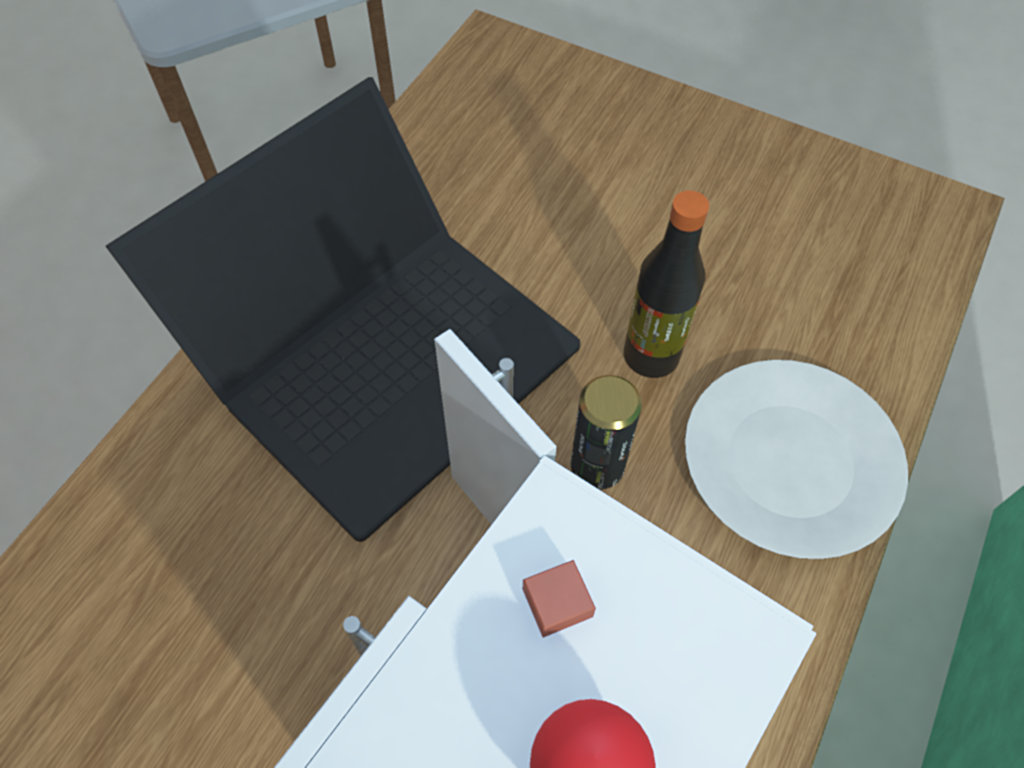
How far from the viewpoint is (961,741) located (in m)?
1.231

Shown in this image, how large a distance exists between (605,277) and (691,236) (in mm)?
241

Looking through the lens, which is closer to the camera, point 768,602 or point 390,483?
point 768,602

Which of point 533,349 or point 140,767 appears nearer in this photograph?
point 140,767

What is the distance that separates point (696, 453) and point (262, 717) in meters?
0.457

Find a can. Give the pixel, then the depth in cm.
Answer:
(605, 430), 74.3 cm

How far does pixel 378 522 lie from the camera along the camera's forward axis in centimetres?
82.3

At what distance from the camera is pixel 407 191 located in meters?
0.951

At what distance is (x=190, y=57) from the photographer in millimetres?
1471

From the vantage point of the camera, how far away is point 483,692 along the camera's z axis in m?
0.520

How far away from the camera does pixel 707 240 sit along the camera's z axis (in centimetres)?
101.0

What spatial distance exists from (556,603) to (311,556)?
362mm

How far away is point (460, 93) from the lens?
3.710 feet

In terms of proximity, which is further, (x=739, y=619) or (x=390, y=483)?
(x=390, y=483)

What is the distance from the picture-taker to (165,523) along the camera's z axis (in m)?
0.834

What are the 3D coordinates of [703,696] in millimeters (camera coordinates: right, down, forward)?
(112, 183, 519)

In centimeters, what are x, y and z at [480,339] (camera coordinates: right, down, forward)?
(-3.3, -4.7, 92.6)

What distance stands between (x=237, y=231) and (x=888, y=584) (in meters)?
1.188

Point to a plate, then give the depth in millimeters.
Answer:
(796, 459), 866 millimeters
